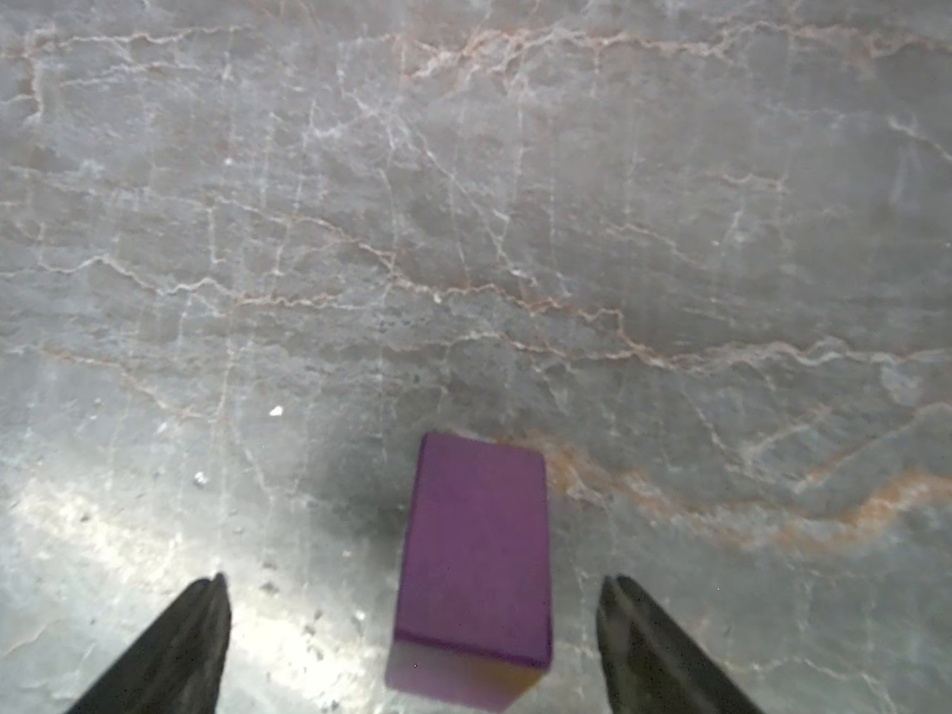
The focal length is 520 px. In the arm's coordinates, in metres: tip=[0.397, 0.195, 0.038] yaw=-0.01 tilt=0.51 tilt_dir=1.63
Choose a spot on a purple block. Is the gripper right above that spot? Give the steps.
Purple block: pixel (471, 629)
Spot straight below the gripper: (416, 598)
Error right in the picture ≈ 0.011 m
Error up in the picture ≈ -0.004 m
Picture right, in the arm's axes = (cos(yaw), sin(yaw)) = (cos(-0.01), sin(-0.01)) = (1.000, -0.010)
Picture up, in the arm's axes = (-sin(yaw), cos(yaw)) = (0.010, 1.000)
Move = error right × picture right + error up × picture up = 0.011 × (1.000, -0.010) + (-0.004) × (0.010, 1.000) = (0.011, -0.004) m
Goal = tip + move = (0.397, 0.195) + (0.011, -0.004) = (0.408, 0.191) m
Length of the move = √(0.011² + (-0.004)²) = 0.012 m
Lined up (within 0.02 m)? 0.012 < 0.02, so yes
